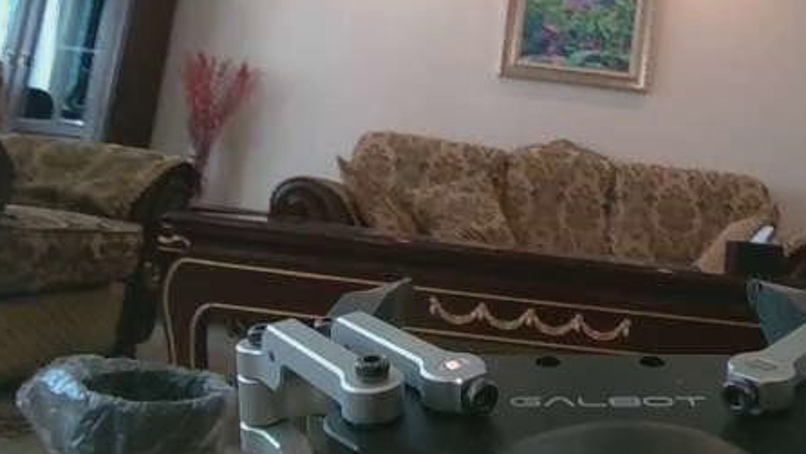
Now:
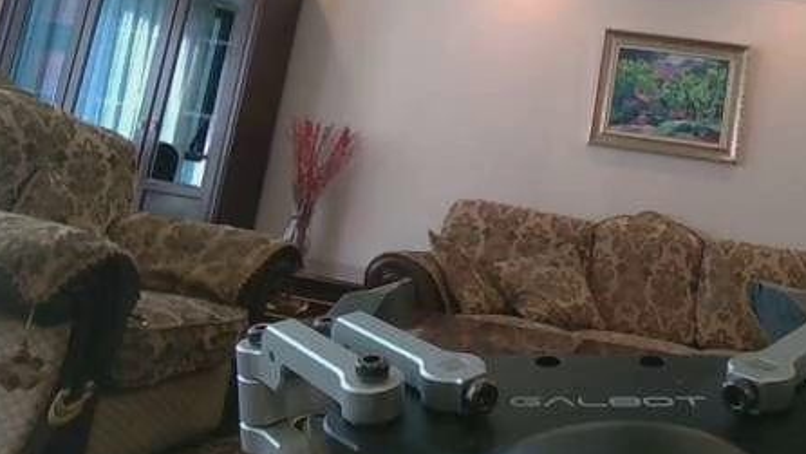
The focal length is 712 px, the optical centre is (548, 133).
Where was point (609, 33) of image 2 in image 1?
out of view
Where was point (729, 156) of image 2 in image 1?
[638, 85]
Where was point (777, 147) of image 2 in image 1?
[684, 75]
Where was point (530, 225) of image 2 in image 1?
[442, 154]
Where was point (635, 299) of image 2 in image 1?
[549, 222]
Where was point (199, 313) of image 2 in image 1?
[86, 221]
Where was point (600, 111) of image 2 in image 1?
[510, 42]
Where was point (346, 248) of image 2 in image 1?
[247, 189]
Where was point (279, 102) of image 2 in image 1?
[168, 37]
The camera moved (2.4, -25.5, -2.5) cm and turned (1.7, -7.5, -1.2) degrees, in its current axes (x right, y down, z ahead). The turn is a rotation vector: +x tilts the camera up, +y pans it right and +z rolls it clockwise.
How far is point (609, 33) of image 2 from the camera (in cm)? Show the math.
Same point in image 1: out of view, so can't triangulate
Depth ≈ 390.9 cm
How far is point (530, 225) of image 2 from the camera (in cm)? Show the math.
Same point in image 1: (442, 154)
Lens distortion: small
Without the rotation = (442, 154) rotated by (-1.7, 7.5, 1.2) degrees = (535, 174)
Disparity in y = 174 - 225 = -51 px
Pixels from centre = 174 - 133 = 41 px
Depth = (focal length × move down - pixels from centre × move ahead) / disparity = (712 × (-25.5) - 41 × (-2.5)) / (-51) = (-18156 - (-102.5)) / (-51) = -18053.5 / (-51) = 354.0 cm
